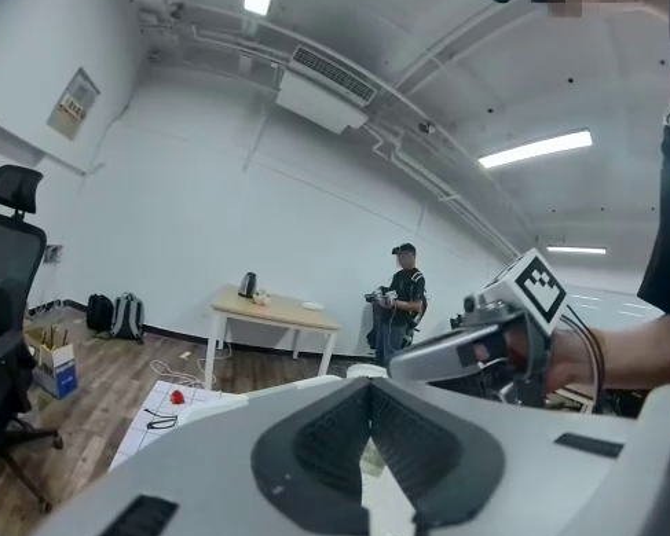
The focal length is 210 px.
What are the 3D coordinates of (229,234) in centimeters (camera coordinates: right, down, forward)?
(-117.3, -37.5, 220.7)

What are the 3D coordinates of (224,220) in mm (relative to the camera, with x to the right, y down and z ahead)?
(-1216, -524, 2180)

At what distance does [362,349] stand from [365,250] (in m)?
1.467

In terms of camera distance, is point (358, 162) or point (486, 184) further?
point (486, 184)

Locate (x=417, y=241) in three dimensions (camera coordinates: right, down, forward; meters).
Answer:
(1.329, -0.448, 3.186)

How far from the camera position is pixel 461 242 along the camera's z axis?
362.3cm

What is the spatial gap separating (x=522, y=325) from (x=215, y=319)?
1.583m

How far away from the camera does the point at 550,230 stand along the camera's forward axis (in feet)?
11.403

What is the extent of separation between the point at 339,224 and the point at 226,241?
1364mm

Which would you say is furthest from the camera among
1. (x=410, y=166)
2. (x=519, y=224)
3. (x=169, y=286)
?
(x=519, y=224)

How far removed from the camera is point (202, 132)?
1979 millimetres

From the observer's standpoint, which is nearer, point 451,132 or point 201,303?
point 201,303

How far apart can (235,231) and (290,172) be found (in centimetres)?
94.7

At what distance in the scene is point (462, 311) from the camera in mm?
3770

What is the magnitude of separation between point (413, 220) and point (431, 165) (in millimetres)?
956

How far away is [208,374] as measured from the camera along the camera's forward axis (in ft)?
4.320

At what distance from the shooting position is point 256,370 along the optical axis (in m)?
1.971

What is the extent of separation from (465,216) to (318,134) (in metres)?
2.705

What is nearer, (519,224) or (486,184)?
(486,184)

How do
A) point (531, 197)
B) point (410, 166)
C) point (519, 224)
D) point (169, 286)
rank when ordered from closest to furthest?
point (169, 286), point (410, 166), point (531, 197), point (519, 224)

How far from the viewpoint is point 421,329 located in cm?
335.1

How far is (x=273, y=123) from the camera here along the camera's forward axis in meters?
2.266

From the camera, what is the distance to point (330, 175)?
259.5cm
